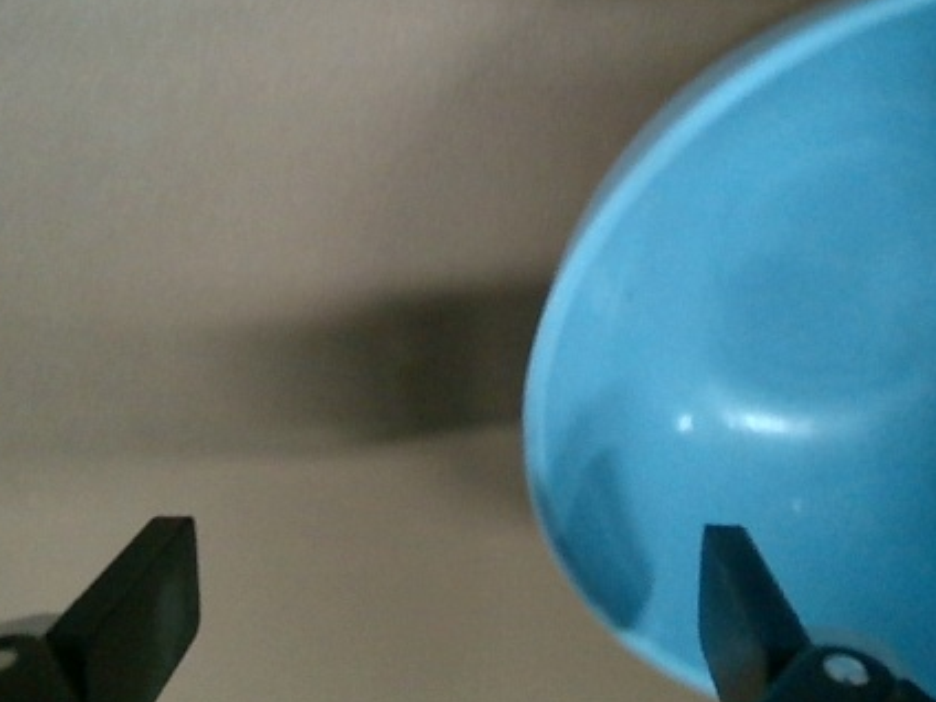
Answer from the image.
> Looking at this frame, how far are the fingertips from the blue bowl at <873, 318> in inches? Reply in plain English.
The blue bowl at <873, 318> sits 4.0 in from the gripper's fingertips.
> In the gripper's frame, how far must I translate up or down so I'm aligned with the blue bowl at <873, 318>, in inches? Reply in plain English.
In the gripper frame, the vertical correction needed to align with the blue bowl at <873, 318> is 1.8 in up.
